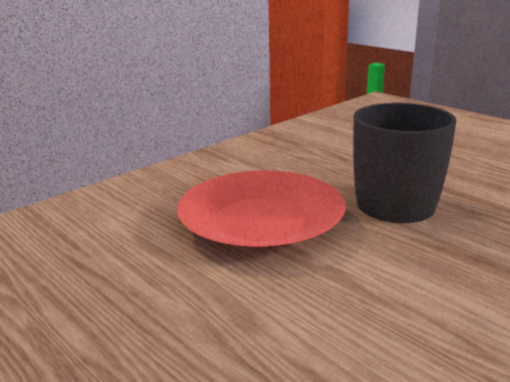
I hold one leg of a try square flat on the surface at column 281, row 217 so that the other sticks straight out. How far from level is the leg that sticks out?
roughly 90°
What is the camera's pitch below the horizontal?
roughly 25°
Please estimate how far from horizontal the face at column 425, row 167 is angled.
roughly 87°
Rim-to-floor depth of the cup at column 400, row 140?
roughly 8.1 cm
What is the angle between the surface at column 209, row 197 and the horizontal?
roughly 27°
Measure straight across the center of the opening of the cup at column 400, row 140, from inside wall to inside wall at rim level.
roughly 7.9 cm
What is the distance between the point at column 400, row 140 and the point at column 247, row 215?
roughly 14.9 cm
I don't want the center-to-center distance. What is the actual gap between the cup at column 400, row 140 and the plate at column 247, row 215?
roughly 1.7 cm
